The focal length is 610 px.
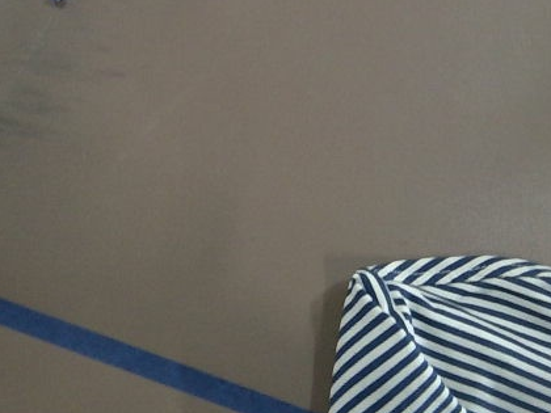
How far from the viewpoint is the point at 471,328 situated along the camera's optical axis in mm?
267

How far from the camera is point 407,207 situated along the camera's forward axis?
292 millimetres

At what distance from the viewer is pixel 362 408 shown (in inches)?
9.80

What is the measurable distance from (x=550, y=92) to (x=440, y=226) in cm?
10.6

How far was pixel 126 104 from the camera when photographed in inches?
11.29

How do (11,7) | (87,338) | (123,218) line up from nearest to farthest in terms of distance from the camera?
1. (87,338)
2. (123,218)
3. (11,7)

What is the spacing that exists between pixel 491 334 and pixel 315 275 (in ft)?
0.259

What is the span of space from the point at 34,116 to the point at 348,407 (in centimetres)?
18.9

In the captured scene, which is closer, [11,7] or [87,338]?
[87,338]

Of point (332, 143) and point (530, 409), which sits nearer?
point (530, 409)

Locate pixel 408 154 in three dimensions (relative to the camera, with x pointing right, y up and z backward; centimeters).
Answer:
(6.5, 2.6, -30.3)

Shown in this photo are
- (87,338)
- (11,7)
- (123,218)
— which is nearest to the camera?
(87,338)

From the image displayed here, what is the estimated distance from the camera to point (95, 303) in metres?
0.252

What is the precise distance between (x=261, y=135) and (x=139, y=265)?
0.085m

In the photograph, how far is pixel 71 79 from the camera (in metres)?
0.287

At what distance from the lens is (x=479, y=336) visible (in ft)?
0.872

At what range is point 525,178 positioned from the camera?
30.9cm

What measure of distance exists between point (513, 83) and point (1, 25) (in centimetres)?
26.3

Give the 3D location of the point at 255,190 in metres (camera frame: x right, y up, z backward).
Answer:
(-0.009, 0.007, -0.282)

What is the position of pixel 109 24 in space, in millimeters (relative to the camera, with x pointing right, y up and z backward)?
(-83, 91, -301)

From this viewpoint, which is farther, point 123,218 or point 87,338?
point 123,218

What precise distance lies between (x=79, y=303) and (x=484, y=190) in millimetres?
197

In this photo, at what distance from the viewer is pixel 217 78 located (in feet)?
0.984
